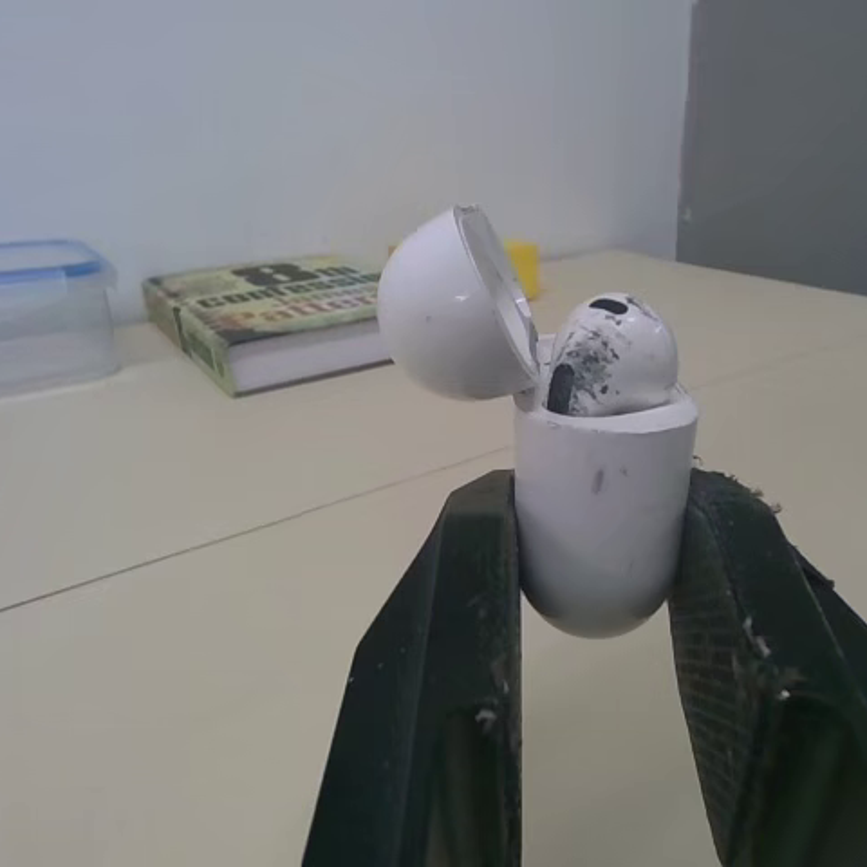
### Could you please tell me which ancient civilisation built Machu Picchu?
The Inca civilisation

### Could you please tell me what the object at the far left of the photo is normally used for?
Storing food or small items

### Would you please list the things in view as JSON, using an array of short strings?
["white earbud case", "white earbud", "dark gripper jaws", "thick book", "clear container with blue-edged lid", "yellow object", "pale tabletop", "light wall", "dark grey surface"]

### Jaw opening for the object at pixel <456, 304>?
That'd be about 16 millimetres.

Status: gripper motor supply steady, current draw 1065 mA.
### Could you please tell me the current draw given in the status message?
The current draw is 1065 mA.

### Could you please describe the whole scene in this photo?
A dark gripper holds an open white earbud case, with a smudged white earbud visible inside, above a pale tabletop. Behind it are a thick book, a clear container with blue edging on its lid, and something yellow partly hidden by the case. A light wall and a darker grey surface form the background.

